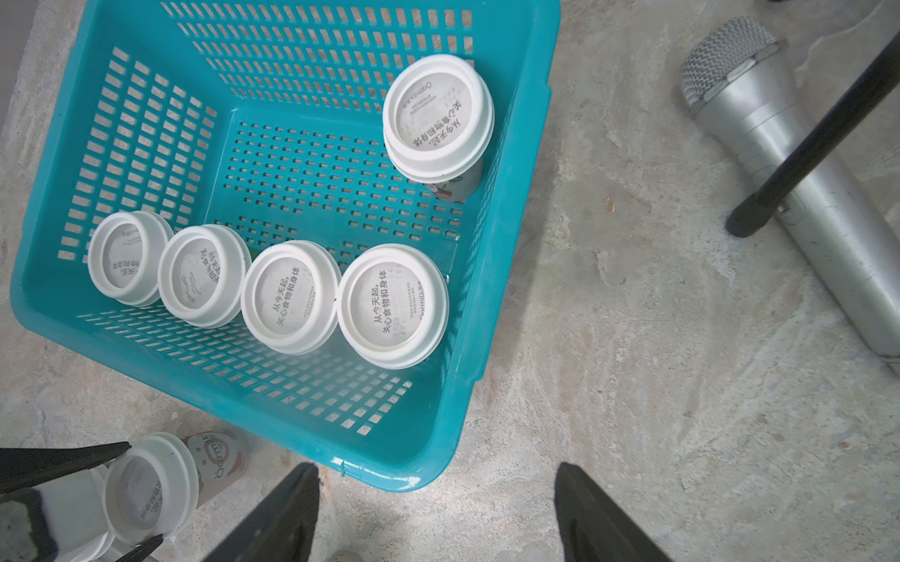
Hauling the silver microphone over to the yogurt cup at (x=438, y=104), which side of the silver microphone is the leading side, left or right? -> Left.
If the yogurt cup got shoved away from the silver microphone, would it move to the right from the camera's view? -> No.
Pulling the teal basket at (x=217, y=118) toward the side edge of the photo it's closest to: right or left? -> Left.
